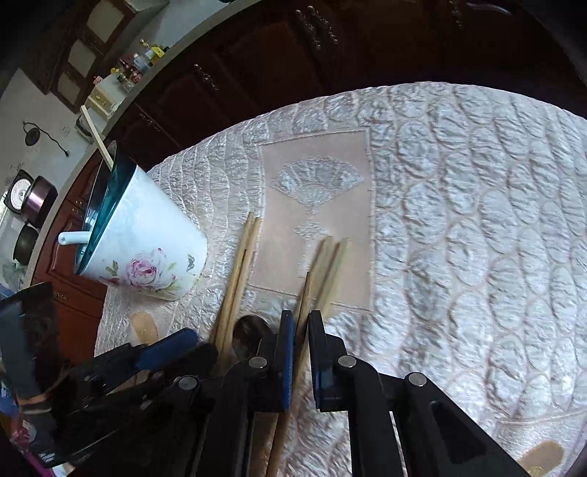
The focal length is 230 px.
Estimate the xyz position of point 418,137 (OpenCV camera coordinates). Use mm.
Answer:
(87, -88, 126)

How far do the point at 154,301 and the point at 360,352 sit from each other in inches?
9.36

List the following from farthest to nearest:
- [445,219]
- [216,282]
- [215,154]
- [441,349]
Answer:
1. [215,154]
2. [216,282]
3. [445,219]
4. [441,349]

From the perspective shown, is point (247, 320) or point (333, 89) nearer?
point (247, 320)

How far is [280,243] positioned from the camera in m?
0.178

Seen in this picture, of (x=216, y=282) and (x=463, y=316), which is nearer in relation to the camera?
(x=463, y=316)

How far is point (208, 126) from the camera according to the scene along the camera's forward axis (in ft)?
2.574

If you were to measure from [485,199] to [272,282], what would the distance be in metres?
0.167

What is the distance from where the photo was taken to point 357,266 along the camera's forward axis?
14.3cm

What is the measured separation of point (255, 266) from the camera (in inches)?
7.11

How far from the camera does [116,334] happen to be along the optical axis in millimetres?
249

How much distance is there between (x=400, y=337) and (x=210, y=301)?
0.154 meters

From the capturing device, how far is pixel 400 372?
0.349 feet

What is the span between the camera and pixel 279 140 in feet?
0.593

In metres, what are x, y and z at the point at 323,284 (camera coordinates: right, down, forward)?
(0.018, 0.015, 0.149)

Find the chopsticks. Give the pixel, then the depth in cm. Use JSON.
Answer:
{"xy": [235, 279], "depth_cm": 17.9}

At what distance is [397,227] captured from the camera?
13.7 centimetres

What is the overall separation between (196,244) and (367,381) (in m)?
0.198
